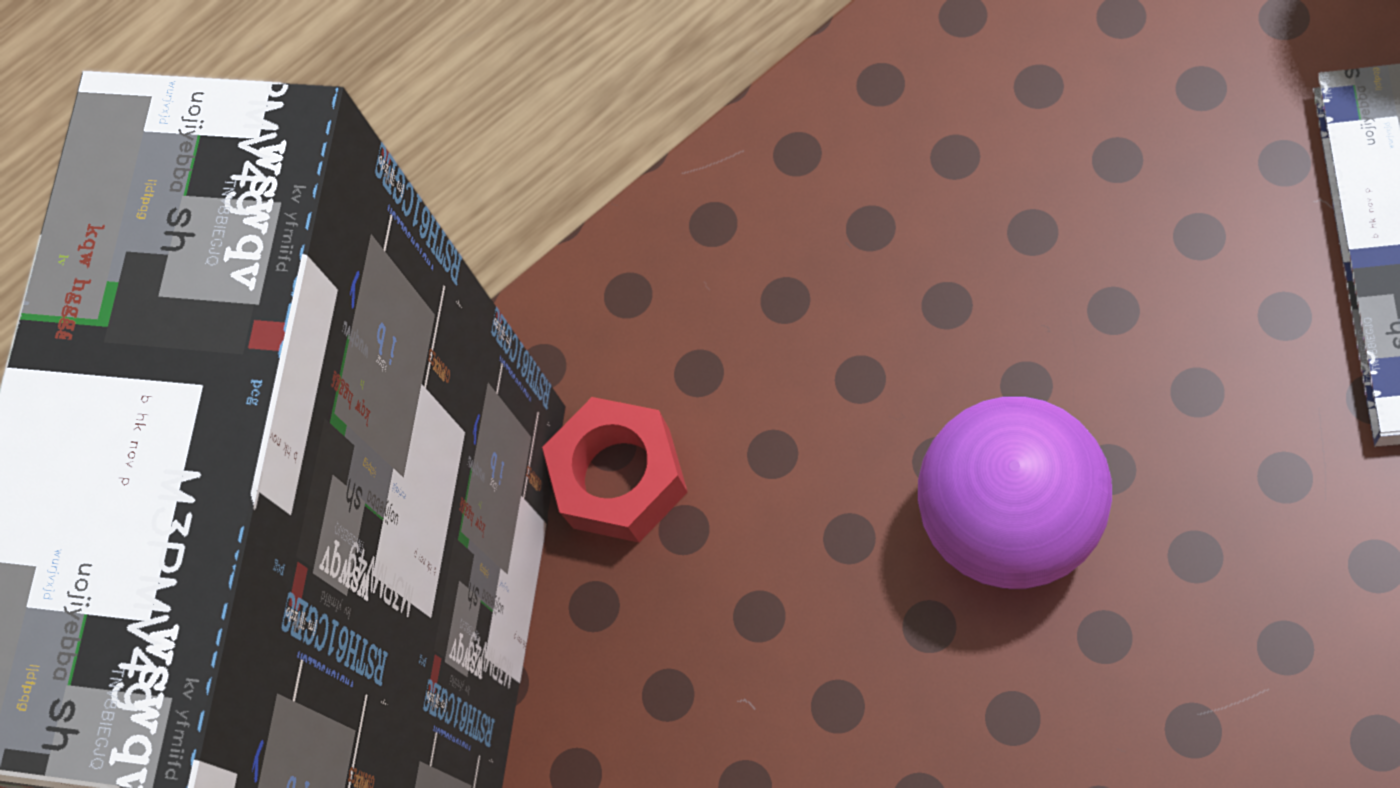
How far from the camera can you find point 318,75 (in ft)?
5.74

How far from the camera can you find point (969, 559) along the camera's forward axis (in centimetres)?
55.3

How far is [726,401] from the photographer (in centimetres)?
62.1

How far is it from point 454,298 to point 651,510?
12.2cm

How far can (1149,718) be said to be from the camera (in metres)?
0.57

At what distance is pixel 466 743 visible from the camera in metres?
0.55

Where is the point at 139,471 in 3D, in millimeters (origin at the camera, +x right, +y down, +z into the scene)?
(-115, 16, 394)

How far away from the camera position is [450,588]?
0.52 metres

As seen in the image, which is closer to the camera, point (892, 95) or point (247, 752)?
point (247, 752)

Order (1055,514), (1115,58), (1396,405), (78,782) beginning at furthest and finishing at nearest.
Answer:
1. (1115,58)
2. (1396,405)
3. (1055,514)
4. (78,782)

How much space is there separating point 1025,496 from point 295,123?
23.5cm

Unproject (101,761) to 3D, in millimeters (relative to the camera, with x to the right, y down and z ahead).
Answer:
(-117, 72, 376)

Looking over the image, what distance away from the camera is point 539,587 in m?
0.61

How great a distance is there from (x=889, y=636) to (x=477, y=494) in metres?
0.14

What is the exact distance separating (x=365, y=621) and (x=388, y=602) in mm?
16

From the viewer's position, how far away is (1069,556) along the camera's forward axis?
0.55 metres

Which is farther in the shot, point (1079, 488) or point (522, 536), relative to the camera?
point (522, 536)
